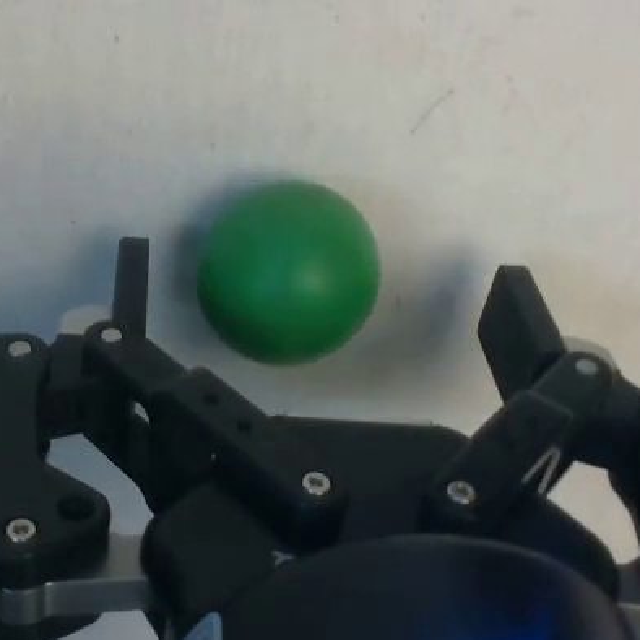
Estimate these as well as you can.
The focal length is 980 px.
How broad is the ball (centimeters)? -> 4.2 centimeters
